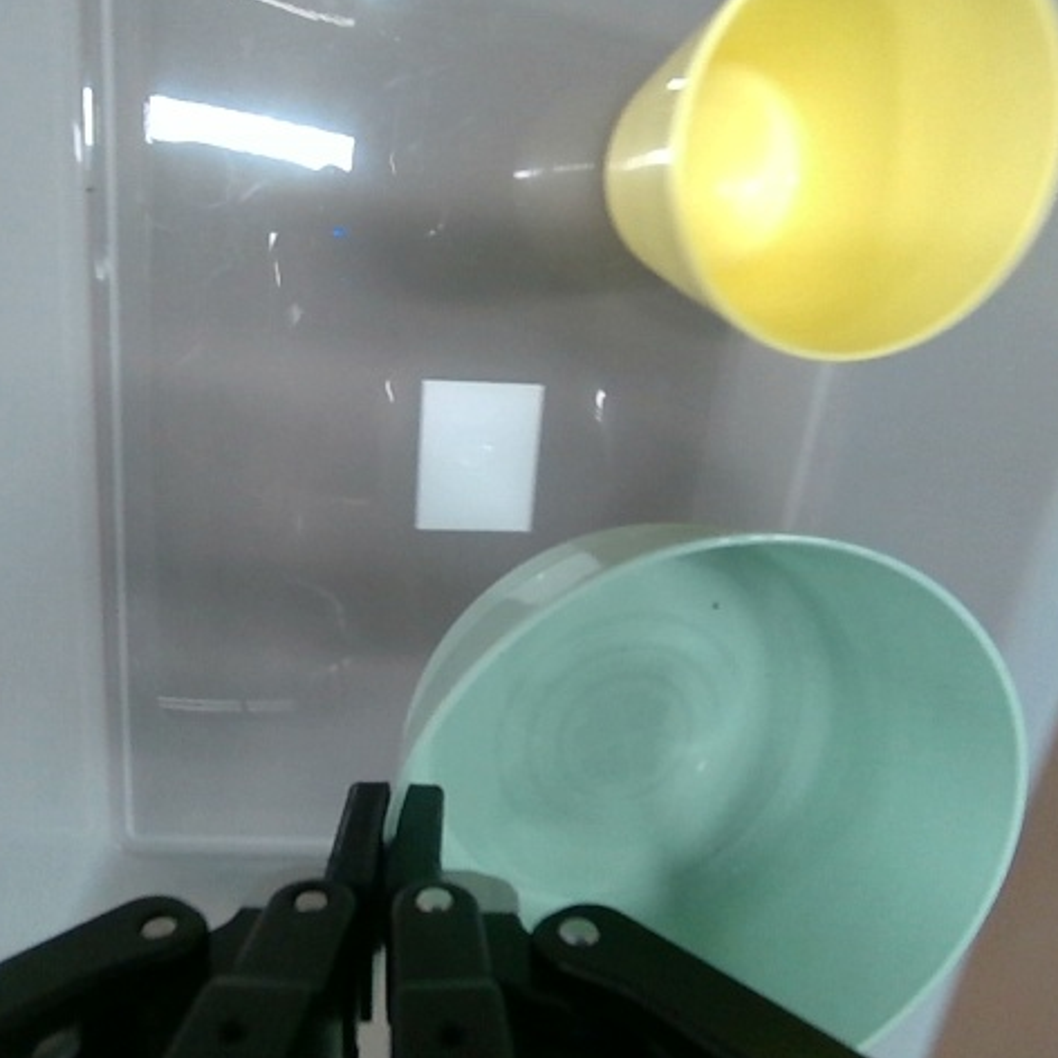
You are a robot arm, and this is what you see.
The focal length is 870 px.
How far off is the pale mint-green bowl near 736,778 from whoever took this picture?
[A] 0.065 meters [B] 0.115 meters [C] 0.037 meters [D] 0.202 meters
[D]

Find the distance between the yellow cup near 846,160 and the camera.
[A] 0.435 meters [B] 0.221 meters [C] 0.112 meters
[B]

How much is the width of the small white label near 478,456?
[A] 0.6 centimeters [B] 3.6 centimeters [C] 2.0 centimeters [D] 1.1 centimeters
[B]

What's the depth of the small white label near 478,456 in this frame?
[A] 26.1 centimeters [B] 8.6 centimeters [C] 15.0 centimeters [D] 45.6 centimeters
[A]

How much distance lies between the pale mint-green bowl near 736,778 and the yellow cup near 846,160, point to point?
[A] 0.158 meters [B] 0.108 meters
[A]

